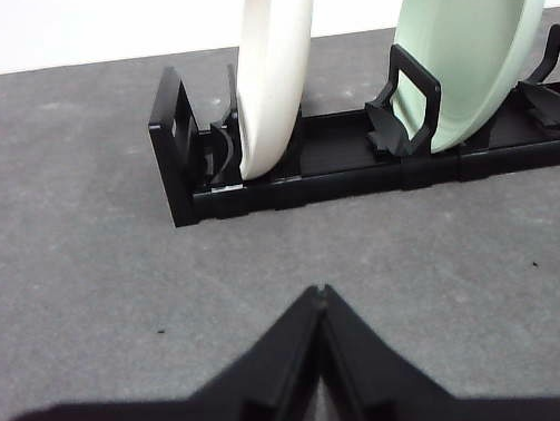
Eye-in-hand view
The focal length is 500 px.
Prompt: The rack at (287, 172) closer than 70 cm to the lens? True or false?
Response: True

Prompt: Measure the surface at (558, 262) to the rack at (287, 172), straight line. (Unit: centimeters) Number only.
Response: 18.3

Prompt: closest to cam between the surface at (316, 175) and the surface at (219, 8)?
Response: surface at (316, 175)

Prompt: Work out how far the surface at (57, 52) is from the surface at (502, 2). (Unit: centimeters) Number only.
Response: 59.7

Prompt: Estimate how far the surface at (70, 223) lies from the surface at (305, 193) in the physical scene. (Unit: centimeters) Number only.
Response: 17.4

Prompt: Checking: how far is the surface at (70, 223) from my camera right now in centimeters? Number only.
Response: 38.5

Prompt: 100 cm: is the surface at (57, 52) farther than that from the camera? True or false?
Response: False

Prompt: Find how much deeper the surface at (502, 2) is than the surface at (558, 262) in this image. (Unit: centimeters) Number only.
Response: 4.7

